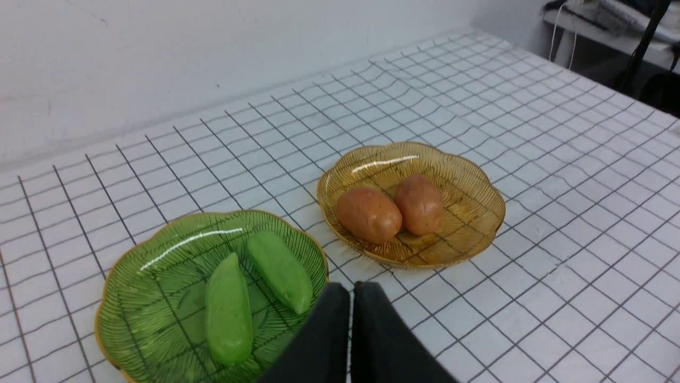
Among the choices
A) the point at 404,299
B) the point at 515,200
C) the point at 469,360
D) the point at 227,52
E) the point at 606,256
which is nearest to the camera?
the point at 469,360

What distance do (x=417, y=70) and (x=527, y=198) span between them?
16.58 inches

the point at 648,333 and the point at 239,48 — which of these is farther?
the point at 239,48

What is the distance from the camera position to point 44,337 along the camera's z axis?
0.518 metres

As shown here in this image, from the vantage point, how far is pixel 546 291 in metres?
0.585

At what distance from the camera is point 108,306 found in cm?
51.1

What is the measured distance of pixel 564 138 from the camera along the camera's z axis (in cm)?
83.7

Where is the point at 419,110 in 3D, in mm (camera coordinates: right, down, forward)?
(144, -162, 894)

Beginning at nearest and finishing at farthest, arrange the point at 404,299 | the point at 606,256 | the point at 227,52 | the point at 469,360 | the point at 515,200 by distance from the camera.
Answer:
the point at 469,360 → the point at 404,299 → the point at 606,256 → the point at 515,200 → the point at 227,52

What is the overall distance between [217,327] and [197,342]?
53 mm

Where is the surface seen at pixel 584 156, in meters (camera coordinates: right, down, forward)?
(0.400, -0.069, 0.797)

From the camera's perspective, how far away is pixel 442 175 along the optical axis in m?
0.729

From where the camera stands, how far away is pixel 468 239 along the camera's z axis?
0.641 m

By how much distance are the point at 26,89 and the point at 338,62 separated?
1.842ft

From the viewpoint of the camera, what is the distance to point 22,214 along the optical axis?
65.6 cm

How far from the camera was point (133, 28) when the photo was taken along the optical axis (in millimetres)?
728

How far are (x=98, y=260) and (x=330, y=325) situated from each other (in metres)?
0.593

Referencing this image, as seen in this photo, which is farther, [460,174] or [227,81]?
[227,81]

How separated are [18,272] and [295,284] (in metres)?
0.343

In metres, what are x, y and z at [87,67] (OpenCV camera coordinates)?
(-0.380, -0.194, 0.720)

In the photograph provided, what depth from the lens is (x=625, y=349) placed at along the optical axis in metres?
0.527

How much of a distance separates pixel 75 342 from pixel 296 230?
267mm

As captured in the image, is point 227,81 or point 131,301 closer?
point 131,301
